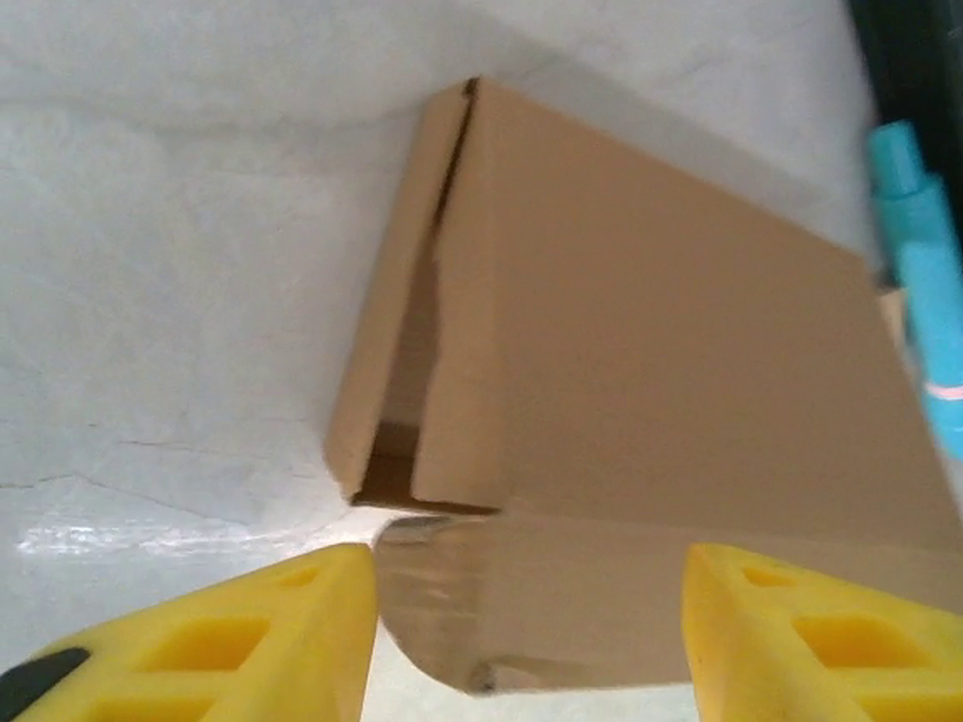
Query: Relative to my fingertips, how far to the side is the turquoise tube near 945,318? Roughly is fine.
Result: Right by 243 mm
Query: Tell me how much farther the gripper must advance to line up with the box near 651,378. Roughly is fine.
Result: 98 mm
Query: From the wrist camera view, is the box near 651,378 on the gripper's left side?
Result: No
Query: how much further forward from the jaw tips to the turquoise tube near 945,318
Roughly is fine.
Result: 271 mm
